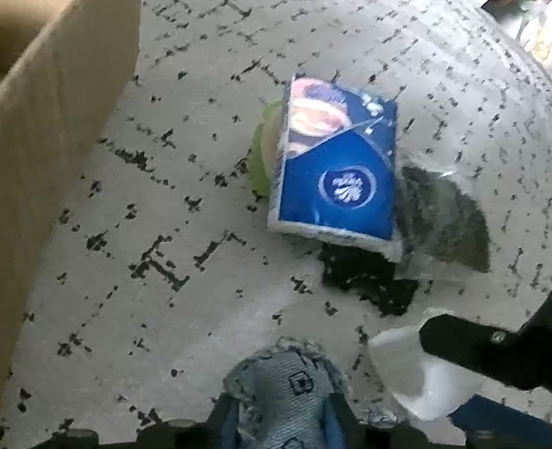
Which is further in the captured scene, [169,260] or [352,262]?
[352,262]

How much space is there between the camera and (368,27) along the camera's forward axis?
368 mm

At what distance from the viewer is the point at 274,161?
0.21m

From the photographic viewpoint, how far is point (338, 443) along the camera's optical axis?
10.0 centimetres

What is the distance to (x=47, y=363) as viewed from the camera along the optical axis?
0.15 metres

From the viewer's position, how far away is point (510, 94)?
0.42m

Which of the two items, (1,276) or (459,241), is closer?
(1,276)

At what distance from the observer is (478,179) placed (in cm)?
30.8

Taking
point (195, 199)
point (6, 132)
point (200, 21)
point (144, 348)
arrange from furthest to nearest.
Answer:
point (200, 21), point (195, 199), point (144, 348), point (6, 132)

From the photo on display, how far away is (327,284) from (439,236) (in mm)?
63

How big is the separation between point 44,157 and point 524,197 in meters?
0.33

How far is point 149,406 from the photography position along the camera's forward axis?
0.498ft

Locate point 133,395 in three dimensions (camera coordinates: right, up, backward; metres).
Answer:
(-0.051, -0.060, -0.152)

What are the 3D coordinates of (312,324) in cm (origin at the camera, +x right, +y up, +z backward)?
(1.6, -4.2, -19.5)

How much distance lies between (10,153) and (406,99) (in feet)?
0.91

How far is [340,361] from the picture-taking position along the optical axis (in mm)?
191

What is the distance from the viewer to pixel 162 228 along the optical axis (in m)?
0.19

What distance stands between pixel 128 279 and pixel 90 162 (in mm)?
60

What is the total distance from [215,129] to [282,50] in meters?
0.09

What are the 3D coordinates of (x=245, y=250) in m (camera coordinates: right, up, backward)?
(-0.013, -0.011, -0.203)

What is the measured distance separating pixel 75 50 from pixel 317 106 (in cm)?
10.4

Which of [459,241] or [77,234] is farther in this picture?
[459,241]

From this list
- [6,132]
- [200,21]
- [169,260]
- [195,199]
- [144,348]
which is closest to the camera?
[6,132]
